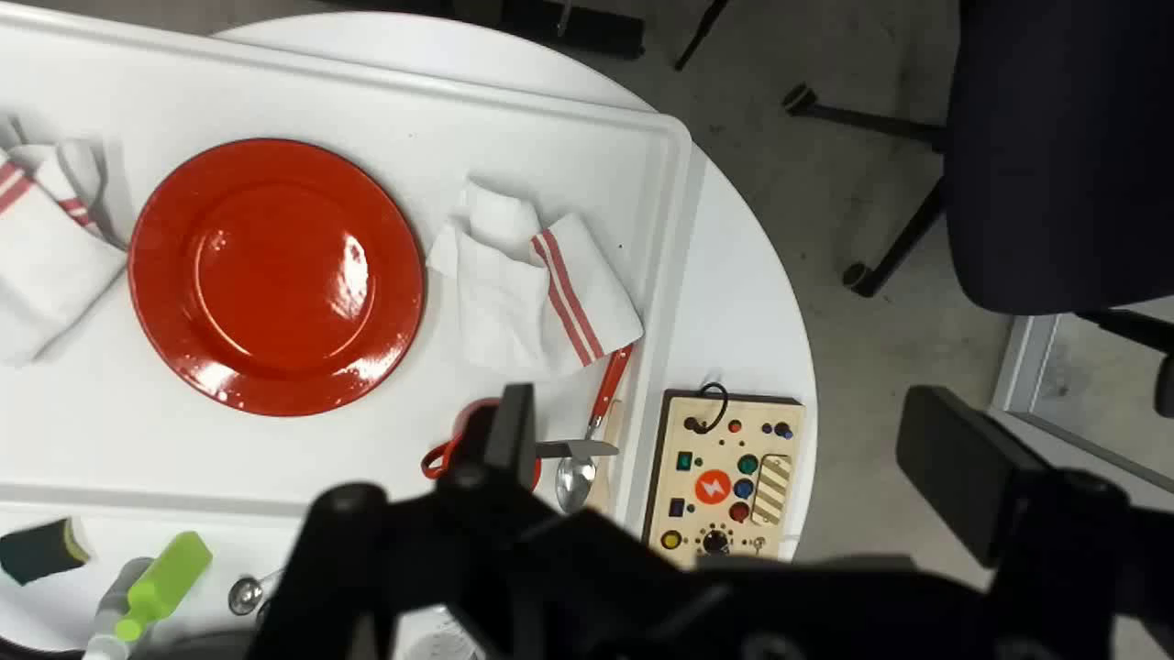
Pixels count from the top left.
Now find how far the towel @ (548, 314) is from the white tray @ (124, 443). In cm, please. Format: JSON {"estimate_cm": 43.0}
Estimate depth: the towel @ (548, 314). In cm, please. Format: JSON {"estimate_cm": 61.8}
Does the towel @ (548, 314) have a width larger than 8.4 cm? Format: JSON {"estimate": true}
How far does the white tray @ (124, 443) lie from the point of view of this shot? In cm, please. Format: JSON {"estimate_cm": 65.1}
